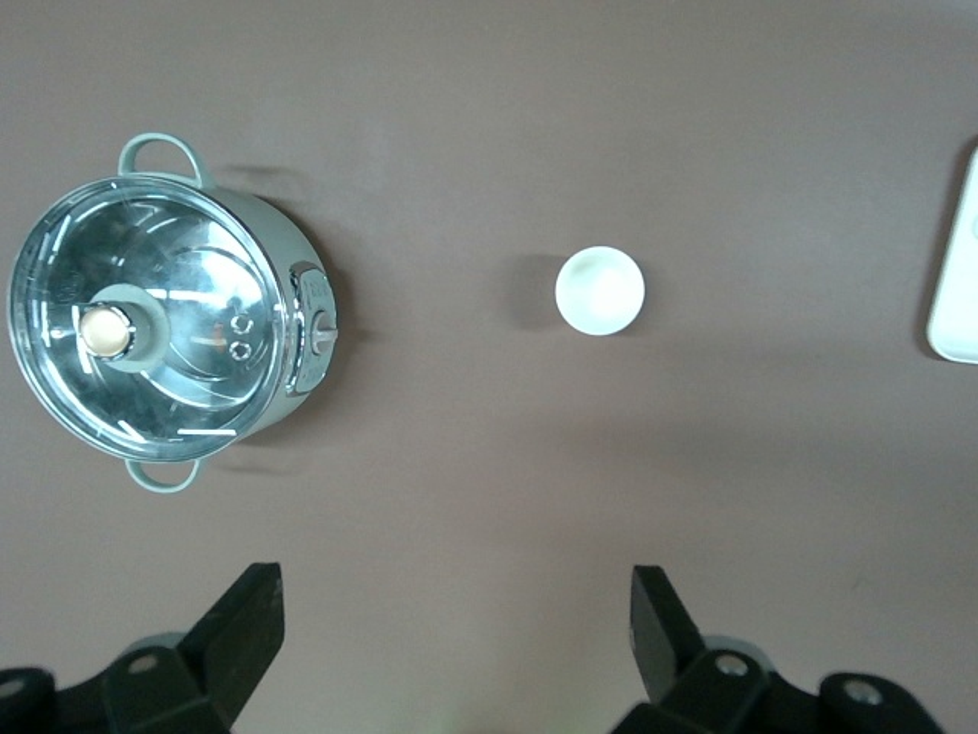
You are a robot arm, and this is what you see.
Depth to the pot at pixel 161,315, please. Use centimetres. 45.9 cm
In the gripper's own frame, where vertically is the pot at pixel 161,315 compared with the gripper's line of pointing, in centimetres? 8.1 cm up
How far does the pot at pixel 161,315 sit to either side of the jaws, in centimetres? 25.0 cm to the left
